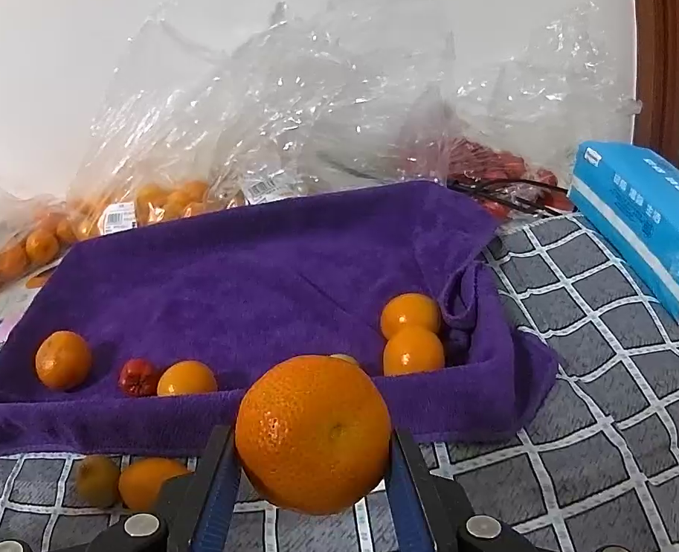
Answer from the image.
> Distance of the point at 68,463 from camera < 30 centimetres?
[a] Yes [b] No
[a] Yes
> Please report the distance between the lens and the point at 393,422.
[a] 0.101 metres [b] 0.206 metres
[b] 0.206 metres
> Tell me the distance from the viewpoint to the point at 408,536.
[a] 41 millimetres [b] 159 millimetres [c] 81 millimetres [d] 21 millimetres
[c] 81 millimetres
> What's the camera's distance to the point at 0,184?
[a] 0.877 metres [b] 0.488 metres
[b] 0.488 metres
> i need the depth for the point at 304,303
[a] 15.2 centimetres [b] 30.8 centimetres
[b] 30.8 centimetres
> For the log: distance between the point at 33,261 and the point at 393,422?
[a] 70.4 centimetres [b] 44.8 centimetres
[b] 44.8 centimetres
